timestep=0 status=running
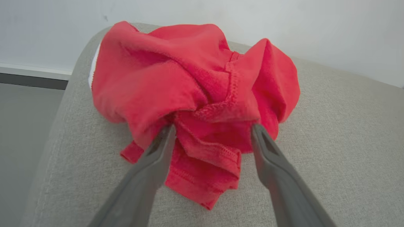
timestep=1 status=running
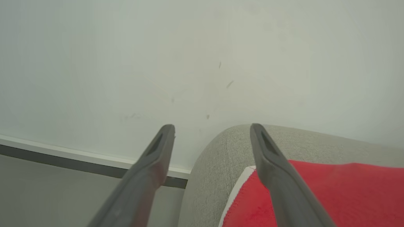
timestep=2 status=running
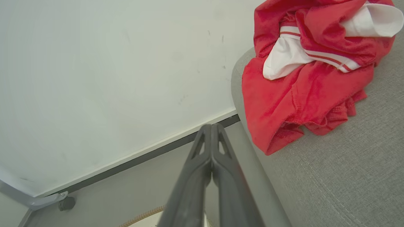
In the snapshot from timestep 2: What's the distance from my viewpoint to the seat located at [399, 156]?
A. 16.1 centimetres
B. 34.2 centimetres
A.
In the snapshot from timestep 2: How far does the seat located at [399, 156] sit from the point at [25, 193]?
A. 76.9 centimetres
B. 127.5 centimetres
B.
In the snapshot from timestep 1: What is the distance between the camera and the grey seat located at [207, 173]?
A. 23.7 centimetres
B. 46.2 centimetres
A.
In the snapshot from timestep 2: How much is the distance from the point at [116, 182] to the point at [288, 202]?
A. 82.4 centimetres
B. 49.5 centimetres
A.
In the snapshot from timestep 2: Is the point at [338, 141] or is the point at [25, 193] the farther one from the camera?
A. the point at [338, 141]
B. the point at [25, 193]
B.
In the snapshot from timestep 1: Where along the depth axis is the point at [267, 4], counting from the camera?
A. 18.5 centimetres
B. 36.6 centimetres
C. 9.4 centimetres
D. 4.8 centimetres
B.
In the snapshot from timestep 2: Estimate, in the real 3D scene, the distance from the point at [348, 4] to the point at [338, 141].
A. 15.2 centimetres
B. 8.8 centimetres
A.
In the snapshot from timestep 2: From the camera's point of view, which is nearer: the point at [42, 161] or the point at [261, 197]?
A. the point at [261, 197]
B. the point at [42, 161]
A.
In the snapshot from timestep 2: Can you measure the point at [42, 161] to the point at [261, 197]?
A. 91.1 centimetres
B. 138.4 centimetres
A.
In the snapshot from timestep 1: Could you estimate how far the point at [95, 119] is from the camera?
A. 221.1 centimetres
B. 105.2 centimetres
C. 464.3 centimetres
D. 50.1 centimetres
D.
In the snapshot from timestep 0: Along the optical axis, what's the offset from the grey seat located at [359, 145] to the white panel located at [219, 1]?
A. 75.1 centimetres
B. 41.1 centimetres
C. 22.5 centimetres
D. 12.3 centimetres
C.
